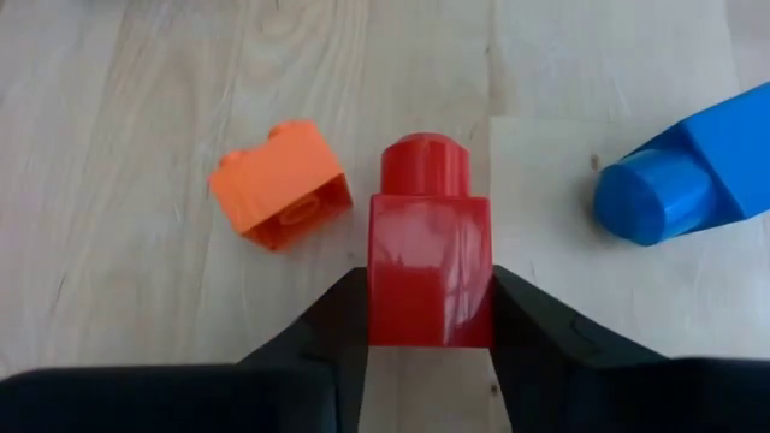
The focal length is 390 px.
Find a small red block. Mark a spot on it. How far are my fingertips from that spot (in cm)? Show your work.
Where the fingertips would meet: at (424, 284), depth ≈ 10.9 cm
Small red block: at (430, 245), depth ≈ 9.6 cm
Forward = object depth - fingertip depth = 9.6 - 10.9 = -1.3 cm
Right of the fingertips ≈ 0.0 cm
Down from the fingertips ≈ -1.2 cm
Total distance = sqrt(forward^2 + right^2 + down^2) = sqrt((-1.3)^2 + 0.0^2 + (-1.2)^2) = 1.8 cm
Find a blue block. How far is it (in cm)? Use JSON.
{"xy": [674, 181], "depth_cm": 10.4}
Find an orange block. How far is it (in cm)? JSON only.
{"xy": [279, 184], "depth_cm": 10.1}
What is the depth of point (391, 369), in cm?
11.6
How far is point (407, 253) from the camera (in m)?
0.096
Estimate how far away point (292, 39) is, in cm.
14.2
